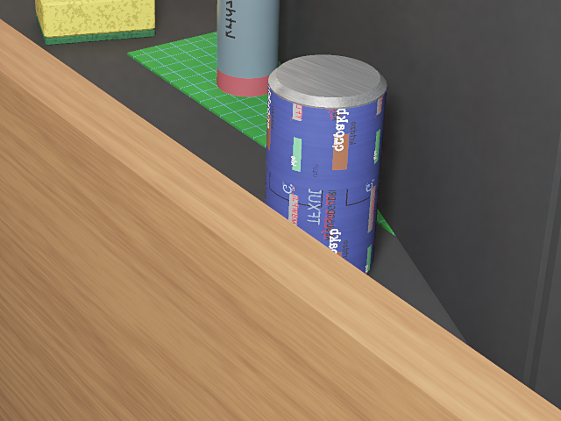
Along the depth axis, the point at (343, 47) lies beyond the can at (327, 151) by 0.16 m.
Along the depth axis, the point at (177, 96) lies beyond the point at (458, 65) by 0.30 m.
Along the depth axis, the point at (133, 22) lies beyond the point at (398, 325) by 0.77 m.
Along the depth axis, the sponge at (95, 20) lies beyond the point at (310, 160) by 0.34 m.
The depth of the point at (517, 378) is 0.66 m.
